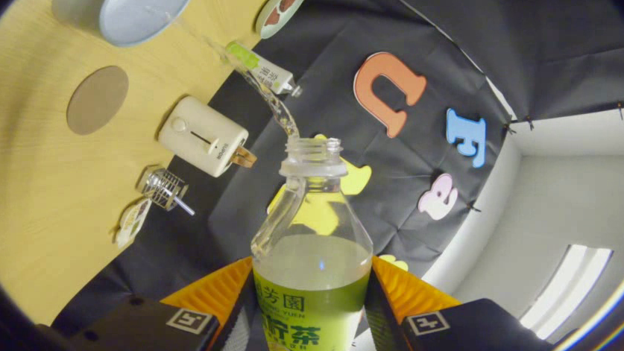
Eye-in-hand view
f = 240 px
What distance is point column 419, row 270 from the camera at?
1.121 metres.
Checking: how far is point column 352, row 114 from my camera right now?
0.821 metres.
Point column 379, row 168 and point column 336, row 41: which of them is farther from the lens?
Point column 379, row 168.
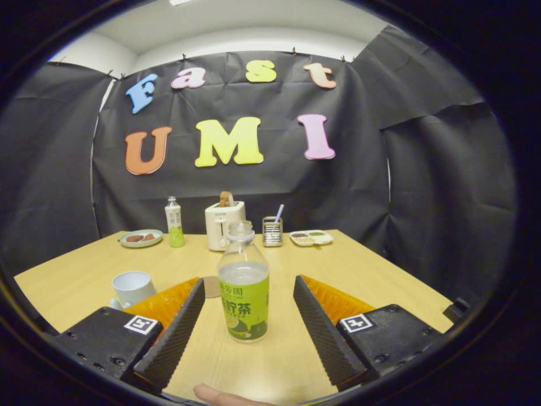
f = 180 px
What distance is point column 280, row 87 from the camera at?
0.858 metres.
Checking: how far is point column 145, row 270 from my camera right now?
0.379 metres.
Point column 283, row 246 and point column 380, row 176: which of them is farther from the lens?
Point column 380, row 176.
